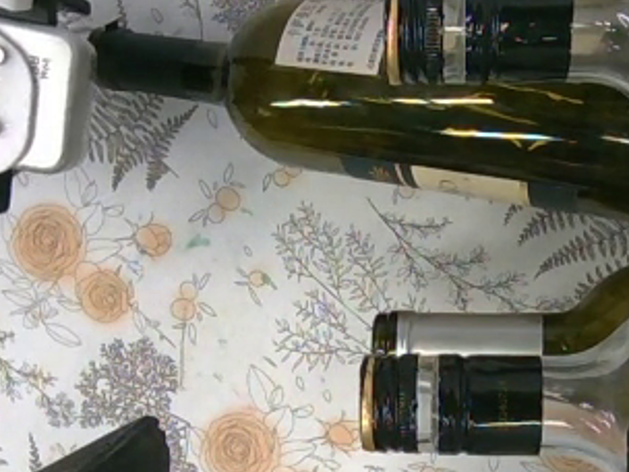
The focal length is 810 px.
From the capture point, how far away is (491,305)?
397mm

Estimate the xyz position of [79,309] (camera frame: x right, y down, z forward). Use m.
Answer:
(-0.121, 0.039, 0.436)

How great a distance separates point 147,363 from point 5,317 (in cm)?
8.1

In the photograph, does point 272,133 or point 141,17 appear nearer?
point 272,133

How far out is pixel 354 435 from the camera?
1.329ft

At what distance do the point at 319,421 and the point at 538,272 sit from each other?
134 mm

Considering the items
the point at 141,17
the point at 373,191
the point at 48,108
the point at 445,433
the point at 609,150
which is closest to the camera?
the point at 445,433

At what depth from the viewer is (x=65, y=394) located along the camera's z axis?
434mm

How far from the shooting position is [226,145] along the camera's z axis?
0.43m

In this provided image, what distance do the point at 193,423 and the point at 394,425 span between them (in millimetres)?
222

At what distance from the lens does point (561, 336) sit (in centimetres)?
30.3

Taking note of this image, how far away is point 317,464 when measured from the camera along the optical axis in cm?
40.7

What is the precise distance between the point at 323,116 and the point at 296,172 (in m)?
0.08

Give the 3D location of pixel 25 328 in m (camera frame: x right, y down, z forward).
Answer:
(-0.151, 0.049, 0.440)

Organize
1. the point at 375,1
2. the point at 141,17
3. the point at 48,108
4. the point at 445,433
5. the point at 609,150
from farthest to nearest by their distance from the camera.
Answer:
the point at 141,17, the point at 375,1, the point at 609,150, the point at 48,108, the point at 445,433

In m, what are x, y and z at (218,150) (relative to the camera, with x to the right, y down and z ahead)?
(-0.048, -0.043, 0.427)

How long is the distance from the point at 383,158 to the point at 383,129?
14 mm

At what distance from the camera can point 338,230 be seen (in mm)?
413

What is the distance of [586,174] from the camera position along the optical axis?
299 mm

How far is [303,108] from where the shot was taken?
34.2 centimetres

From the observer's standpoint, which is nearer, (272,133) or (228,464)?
(272,133)

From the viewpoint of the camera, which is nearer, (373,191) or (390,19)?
(390,19)

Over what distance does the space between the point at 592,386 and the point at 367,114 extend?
157 mm
